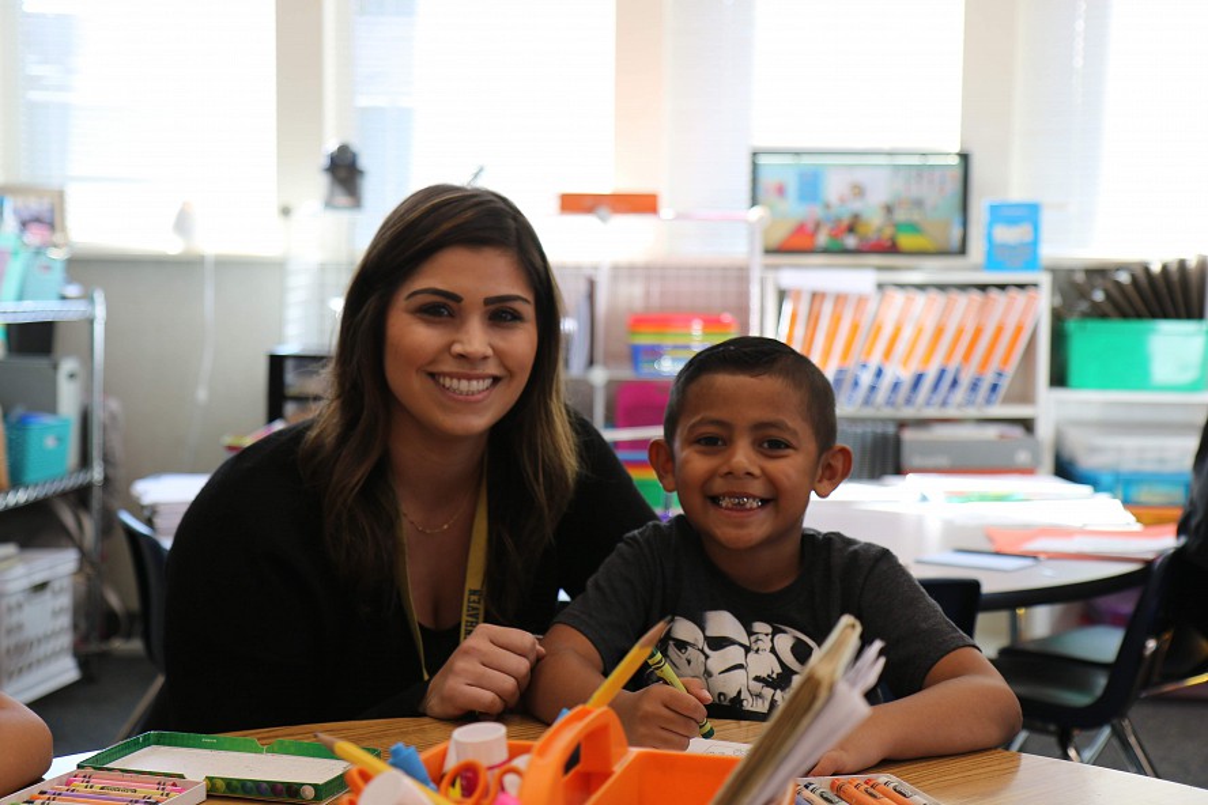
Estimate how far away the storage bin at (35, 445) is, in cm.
376.6
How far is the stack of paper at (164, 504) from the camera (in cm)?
303.1
